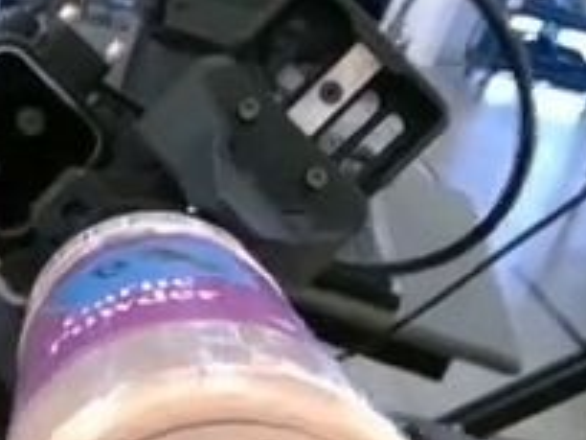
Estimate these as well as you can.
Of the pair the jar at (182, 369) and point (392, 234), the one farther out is point (392, 234).
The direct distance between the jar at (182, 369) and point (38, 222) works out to 0.17 m.
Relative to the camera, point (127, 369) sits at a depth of 0.09 m.
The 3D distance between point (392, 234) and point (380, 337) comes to 0.22 m.
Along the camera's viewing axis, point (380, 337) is 0.93 m out.
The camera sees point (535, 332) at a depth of 3.43 m.
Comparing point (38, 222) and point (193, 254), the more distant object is point (38, 222).
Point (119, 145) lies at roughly 0.26 m from the camera.
